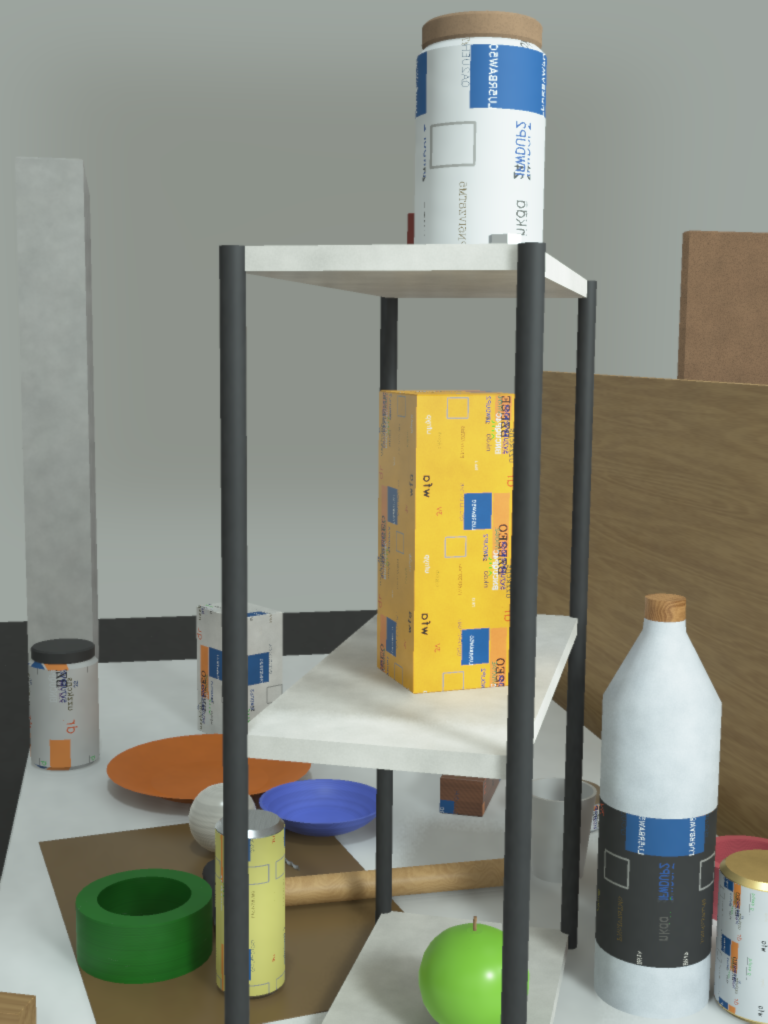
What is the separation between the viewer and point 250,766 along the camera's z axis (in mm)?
1513

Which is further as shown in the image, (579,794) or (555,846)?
(555,846)

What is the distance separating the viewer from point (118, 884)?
3.532 ft

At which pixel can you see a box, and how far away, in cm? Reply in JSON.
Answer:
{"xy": [444, 538], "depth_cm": 79.4}

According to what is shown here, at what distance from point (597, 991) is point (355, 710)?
38.7cm

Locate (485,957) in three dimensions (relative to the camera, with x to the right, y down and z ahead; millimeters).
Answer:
(70, 307, 885)

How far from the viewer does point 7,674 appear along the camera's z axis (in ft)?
15.27

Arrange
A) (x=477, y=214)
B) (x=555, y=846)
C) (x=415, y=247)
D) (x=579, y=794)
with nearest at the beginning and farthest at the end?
(x=415, y=247)
(x=477, y=214)
(x=579, y=794)
(x=555, y=846)

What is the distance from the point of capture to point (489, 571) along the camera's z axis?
80.7 centimetres

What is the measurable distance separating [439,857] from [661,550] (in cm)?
50.2

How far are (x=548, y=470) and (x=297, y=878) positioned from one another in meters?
0.96

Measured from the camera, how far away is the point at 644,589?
5.275 ft

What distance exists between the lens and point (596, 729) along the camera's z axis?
178.0cm

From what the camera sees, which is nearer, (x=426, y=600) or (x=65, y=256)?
(x=426, y=600)

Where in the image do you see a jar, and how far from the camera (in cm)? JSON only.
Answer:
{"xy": [64, 704], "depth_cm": 148.9}

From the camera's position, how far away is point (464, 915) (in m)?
1.13

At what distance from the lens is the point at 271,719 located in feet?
2.44

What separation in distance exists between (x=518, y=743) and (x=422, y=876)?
1.744 ft

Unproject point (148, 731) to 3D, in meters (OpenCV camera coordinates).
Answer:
(-0.304, 0.283, 1.659)
